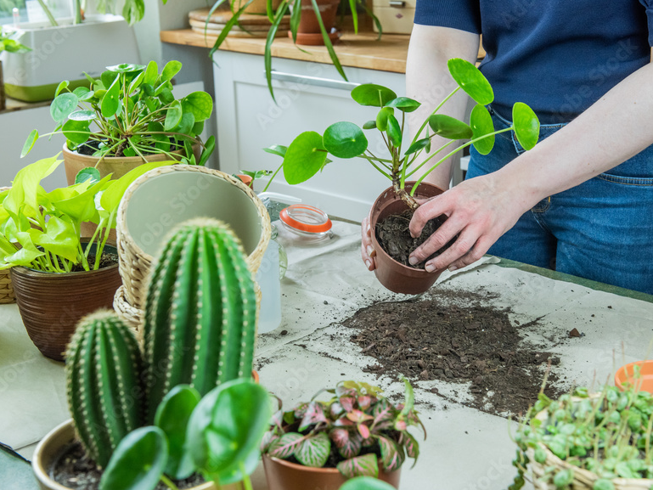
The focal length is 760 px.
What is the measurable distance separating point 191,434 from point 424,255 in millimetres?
575

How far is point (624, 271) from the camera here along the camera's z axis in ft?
4.16

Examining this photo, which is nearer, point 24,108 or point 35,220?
point 35,220

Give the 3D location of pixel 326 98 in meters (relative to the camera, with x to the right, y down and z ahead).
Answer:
(0.00, -0.47, 2.45)

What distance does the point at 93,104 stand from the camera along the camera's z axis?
111 centimetres

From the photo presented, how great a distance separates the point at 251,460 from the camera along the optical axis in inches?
15.7

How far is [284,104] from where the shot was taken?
8.48 ft

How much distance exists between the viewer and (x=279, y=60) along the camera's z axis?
2542 mm

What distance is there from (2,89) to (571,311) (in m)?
1.95

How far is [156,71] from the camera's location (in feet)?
3.65

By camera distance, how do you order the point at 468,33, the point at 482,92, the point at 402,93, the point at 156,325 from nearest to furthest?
the point at 156,325 < the point at 482,92 < the point at 468,33 < the point at 402,93

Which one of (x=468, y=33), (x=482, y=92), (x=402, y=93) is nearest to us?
(x=482, y=92)

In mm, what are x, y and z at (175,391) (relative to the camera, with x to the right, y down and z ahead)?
(-85, 83, 432)

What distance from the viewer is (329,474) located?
58 centimetres

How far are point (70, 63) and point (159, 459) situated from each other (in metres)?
2.41

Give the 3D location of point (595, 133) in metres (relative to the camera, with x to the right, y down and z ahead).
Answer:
(0.37, -0.15, 1.03)

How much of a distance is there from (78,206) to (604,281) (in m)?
0.87

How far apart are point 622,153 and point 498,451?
0.52 meters

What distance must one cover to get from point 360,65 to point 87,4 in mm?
1146

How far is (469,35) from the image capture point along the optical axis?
4.49 ft

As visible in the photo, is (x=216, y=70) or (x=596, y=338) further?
(x=216, y=70)

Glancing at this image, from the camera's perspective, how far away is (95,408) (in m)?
0.51
